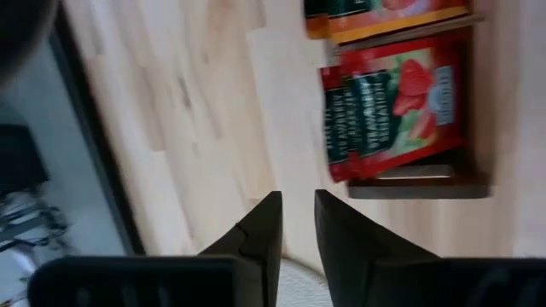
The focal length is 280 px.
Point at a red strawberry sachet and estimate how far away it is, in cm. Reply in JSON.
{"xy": [401, 76], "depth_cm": 14.2}
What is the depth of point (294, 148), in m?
0.237
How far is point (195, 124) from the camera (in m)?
0.278
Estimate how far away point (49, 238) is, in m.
2.490
